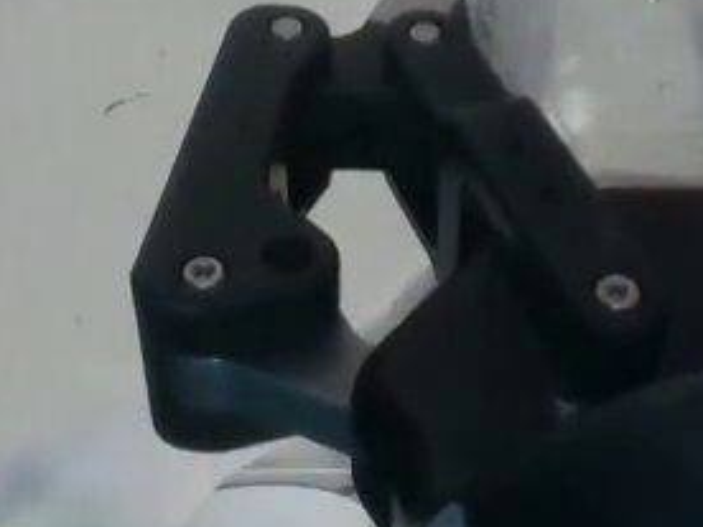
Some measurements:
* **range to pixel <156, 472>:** 26.3 inches
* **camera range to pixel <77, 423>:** 25.6 inches
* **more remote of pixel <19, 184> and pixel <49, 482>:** Pixel <49, 482>
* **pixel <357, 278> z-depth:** 23.8 inches
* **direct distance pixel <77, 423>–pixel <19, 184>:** 6.1 inches
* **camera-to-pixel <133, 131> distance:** 20.2 inches
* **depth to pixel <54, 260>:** 22.3 inches
